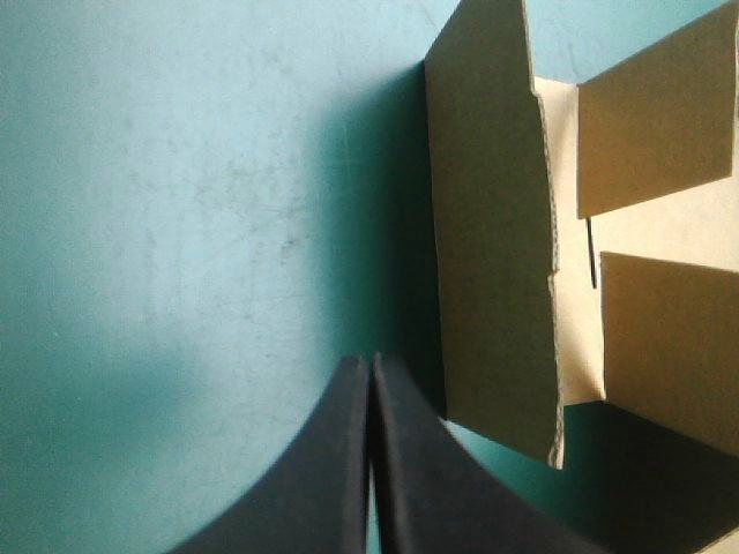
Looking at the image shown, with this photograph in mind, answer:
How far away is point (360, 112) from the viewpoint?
0.912 feet

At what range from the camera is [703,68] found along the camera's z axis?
0.234 meters

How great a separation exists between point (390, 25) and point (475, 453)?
21.7cm

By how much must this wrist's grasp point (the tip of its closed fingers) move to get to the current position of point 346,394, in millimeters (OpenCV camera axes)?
(-5, -7, -22)

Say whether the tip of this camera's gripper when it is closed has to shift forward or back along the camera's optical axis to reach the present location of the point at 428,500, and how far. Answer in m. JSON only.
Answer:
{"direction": "back", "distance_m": 0.052}

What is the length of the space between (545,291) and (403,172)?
0.111m

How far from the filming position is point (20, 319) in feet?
0.686

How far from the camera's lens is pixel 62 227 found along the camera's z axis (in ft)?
0.717

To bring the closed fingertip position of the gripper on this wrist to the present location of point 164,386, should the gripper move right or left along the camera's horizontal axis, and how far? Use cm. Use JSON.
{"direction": "left", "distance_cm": 8.0}

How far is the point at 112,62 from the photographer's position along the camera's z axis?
234mm

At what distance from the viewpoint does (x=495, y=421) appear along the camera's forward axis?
8.96 inches

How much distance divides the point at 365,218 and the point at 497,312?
0.263 feet

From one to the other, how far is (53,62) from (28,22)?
0.018 meters

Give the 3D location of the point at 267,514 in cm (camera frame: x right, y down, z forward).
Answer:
(-1.1, 3.0, 6.6)

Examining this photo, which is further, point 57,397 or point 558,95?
point 558,95

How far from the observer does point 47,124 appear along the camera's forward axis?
221 millimetres

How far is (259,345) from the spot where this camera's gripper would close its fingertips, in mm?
132

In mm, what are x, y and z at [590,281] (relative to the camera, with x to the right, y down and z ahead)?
(126, 18, 321)

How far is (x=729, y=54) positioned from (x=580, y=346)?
0.158 m

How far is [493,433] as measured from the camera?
0.752ft

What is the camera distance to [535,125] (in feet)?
0.648

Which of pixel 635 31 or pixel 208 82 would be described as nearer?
pixel 208 82

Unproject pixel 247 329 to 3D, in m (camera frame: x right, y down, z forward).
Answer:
(-0.050, 0.034, 0.242)

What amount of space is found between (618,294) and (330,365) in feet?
0.509
